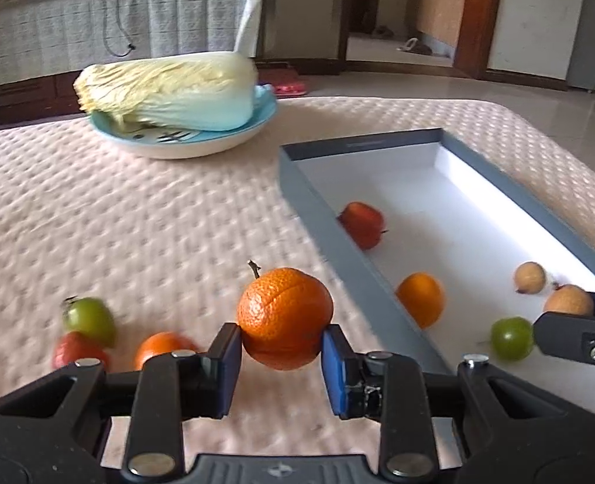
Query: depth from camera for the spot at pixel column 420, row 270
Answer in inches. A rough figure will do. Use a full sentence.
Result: The depth of the spot at pixel column 420, row 270 is 12 inches.
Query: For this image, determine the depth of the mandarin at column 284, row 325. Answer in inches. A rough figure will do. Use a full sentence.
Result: The scene depth at the mandarin at column 284, row 325 is 6 inches.
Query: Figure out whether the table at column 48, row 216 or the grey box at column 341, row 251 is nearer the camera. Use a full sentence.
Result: Of the grey box at column 341, row 251 and the table at column 48, row 216, the one in front from the camera's view is the grey box.
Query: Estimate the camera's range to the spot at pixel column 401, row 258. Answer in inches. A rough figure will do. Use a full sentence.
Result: The camera sees the spot at pixel column 401, row 258 at a depth of 12 inches.
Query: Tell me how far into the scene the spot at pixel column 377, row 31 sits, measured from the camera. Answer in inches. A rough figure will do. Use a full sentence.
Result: The camera is separated from the spot at pixel column 377, row 31 by 126 inches.
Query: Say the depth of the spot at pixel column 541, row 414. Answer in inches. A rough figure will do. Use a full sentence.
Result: The estimated depth of the spot at pixel column 541, row 414 from the camera is 3 inches.
